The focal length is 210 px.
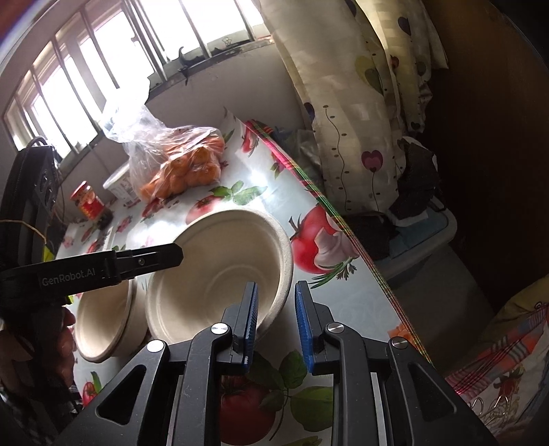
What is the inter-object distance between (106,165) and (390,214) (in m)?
0.912

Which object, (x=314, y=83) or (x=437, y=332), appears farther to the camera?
(x=437, y=332)

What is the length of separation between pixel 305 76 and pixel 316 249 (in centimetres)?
32.3

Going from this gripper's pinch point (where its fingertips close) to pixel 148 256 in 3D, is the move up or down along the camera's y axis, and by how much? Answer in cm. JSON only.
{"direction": "up", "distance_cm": 2.0}

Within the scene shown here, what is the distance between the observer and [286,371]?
0.131 meters

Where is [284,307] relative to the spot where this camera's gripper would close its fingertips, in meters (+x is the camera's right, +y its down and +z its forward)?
(0.008, 0.024, 0.037)

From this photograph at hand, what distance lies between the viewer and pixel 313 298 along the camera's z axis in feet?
0.532

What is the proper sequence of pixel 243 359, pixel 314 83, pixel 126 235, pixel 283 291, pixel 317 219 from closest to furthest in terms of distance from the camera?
1. pixel 243 359
2. pixel 283 291
3. pixel 317 219
4. pixel 314 83
5. pixel 126 235

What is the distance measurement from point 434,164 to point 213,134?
22.38 inches

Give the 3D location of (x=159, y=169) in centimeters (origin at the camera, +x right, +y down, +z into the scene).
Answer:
(-22.4, -12.5, 35.4)

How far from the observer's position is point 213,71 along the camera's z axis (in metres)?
0.449

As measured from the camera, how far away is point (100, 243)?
388 mm

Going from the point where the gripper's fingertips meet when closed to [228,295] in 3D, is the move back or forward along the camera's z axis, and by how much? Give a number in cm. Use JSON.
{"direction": "forward", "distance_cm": 5.4}

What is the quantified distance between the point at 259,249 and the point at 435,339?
864mm

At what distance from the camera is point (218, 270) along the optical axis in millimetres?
194

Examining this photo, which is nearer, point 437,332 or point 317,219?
point 317,219

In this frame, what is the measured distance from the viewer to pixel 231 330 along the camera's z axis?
3.16 inches

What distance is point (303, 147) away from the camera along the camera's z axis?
1.871 ft

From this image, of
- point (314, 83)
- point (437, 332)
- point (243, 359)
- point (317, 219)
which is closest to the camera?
point (243, 359)

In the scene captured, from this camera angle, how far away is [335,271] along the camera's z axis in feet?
0.549

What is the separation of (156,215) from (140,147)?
14.3 cm

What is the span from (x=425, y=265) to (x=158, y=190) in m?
1.035

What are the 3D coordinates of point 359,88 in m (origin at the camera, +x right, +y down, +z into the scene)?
(0.142, -0.240, 0.268)

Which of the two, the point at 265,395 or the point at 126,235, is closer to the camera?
the point at 265,395

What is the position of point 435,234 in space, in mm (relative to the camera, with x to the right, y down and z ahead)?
(464, 3, 478)

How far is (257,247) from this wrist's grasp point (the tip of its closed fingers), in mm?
56

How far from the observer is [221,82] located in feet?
1.557
